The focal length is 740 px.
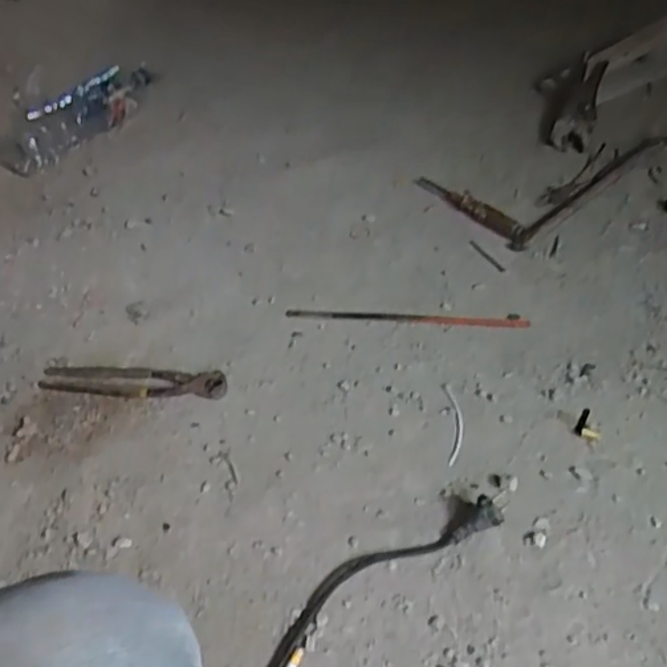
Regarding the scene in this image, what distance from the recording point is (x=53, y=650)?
26.5 centimetres

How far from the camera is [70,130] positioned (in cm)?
122.2

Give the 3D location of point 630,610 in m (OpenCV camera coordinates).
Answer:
(0.268, 0.250, 0.670)

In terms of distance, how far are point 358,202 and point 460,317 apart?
0.842ft

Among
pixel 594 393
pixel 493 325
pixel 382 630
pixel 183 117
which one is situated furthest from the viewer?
pixel 183 117

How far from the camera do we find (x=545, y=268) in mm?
1008

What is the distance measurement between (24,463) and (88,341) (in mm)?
183

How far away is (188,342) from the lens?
3.000ft

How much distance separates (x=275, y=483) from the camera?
2.555 feet

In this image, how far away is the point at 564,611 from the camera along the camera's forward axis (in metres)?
0.669

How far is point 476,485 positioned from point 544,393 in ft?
0.519

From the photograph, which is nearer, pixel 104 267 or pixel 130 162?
pixel 104 267

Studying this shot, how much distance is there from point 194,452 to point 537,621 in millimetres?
390

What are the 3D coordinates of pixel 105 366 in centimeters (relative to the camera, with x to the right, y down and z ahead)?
(-27.6, 4.0, 89.2)

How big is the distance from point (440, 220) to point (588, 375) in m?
0.325

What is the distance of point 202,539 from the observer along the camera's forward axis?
2.417 ft

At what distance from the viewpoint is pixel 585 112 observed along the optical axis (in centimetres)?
122.7

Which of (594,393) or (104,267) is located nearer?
(594,393)

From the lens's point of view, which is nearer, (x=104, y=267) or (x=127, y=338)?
(x=127, y=338)

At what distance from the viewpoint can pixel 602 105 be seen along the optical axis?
1242 mm

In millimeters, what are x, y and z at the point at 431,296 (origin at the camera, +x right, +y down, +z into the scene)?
(129, -49, 978)

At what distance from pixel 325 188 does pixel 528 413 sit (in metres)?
0.492

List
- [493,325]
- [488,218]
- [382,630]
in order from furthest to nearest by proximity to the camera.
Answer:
[488,218]
[493,325]
[382,630]
